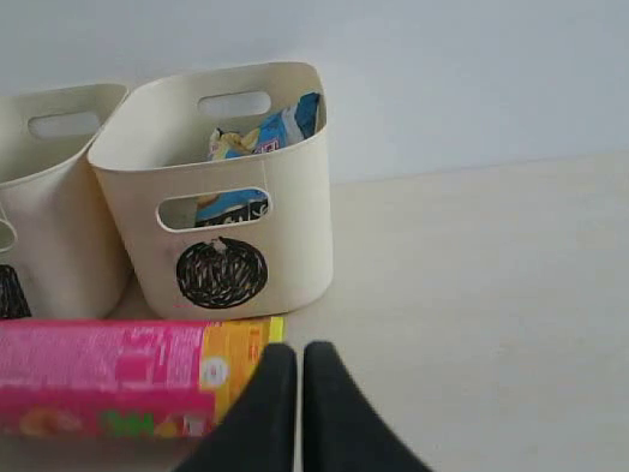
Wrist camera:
Along the camera's viewing axis, the spot at pixel (321, 260) is 0.471 m out.
The spot at pixel (247, 318) lies at roughly 0.473 m from the camera.
Between the spot at pixel (85, 118) and the spot at pixel (149, 332), the one lying at greater depth is the spot at pixel (85, 118).
Of the spot at pixel (324, 366) and the spot at pixel (376, 131), the shallower in depth is the spot at pixel (324, 366).
The spot at pixel (275, 449) is at a depth of 0.078 m.
A straight line from the spot at pixel (321, 260) to the spot at pixel (324, 366) would be 0.367 m long.
